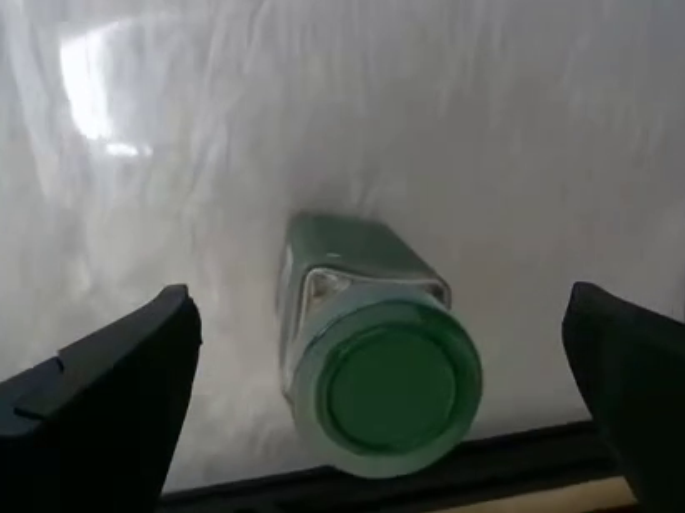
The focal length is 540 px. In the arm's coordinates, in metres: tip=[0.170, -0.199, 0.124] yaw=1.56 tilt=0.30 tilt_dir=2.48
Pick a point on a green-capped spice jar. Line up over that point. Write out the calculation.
Green-capped spice jar: pixel (375, 357)
Spot straight below the gripper: (346, 280)
Error right in the image ≈ 0.006 m
Error up in the image ≈ -0.019 m
Image right, in the arm's axes = (cos(yaw), sin(yaw)) = (cos(1.56), sin(1.56)) = (0.011, 1.000)
Image up, in the arm's axes = (-sin(yaw), cos(yaw)) = (-1.000, 0.011)
Move = error right × image right + error up × image up = 0.006 × (0.011, 1.000) + (-0.019) × (-1.000, 0.011) = (0.019, 0.006) m
New position = tip + move = (0.170, -0.199) + (0.019, 0.006) = (0.189, -0.193) m
Length of the move = √(0.019² + 0.006²) = 0.01992 m
Lined up before the move (within 0.02 m)? 0.01992 < 0.02, so yes
